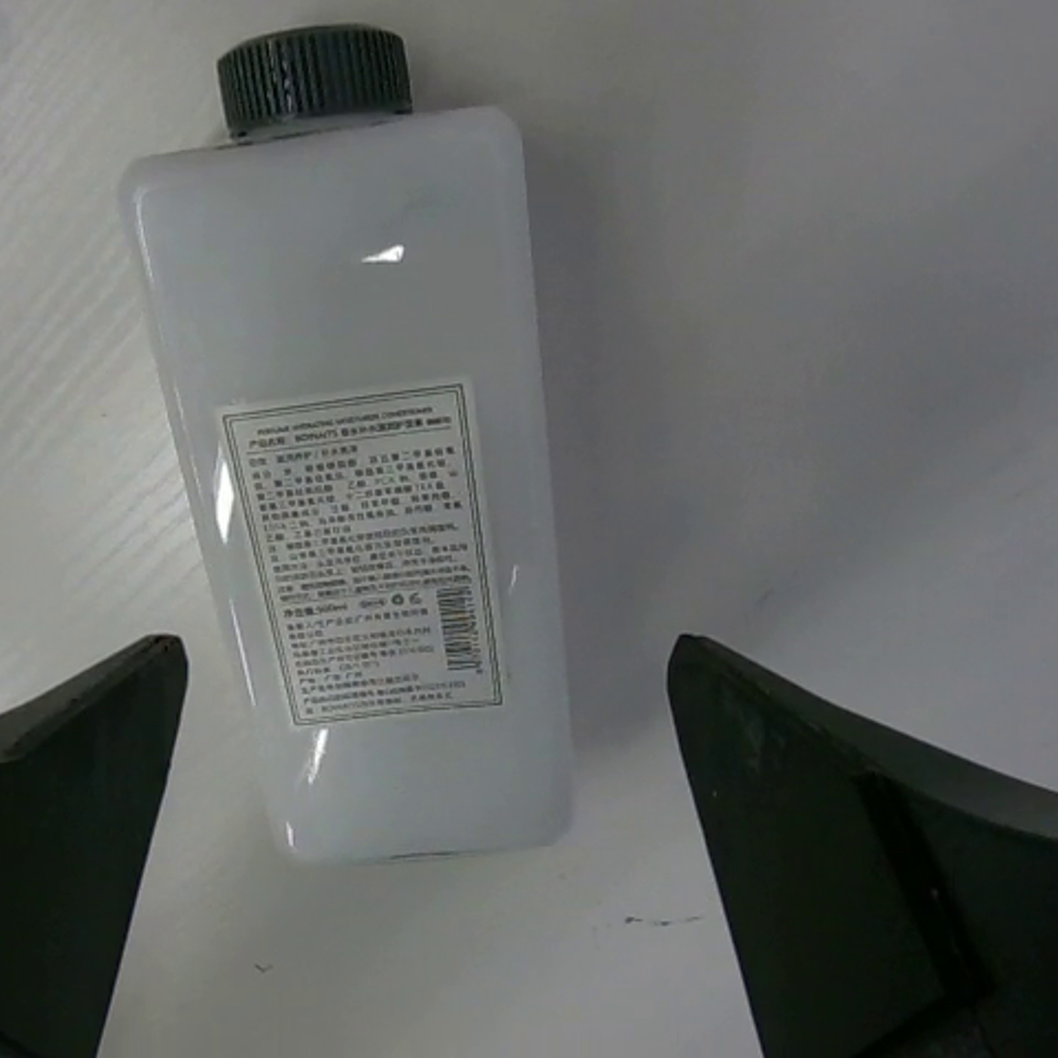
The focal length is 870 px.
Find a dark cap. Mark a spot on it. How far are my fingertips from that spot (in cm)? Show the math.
Where the fingertips would meet: pixel (421, 651), depth ≈ 14.9 cm
Dark cap: pixel (316, 76), depth ≈ 15.3 cm
Forward = object depth - fingertip depth = 15.3 - 14.9 = 0.4 cm
Right of the fingertips ≈ -1.9 cm
Down from the fingertips ≈ -10.2 cm
Total distance = sqrt(forward^2 + right^2 + down^2) = sqrt(0.4^2 + (-1.9)^2 + (-10.2)^2) = 10.4 cm
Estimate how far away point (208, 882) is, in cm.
27.4
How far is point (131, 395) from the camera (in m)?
0.214
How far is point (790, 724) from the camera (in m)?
0.099
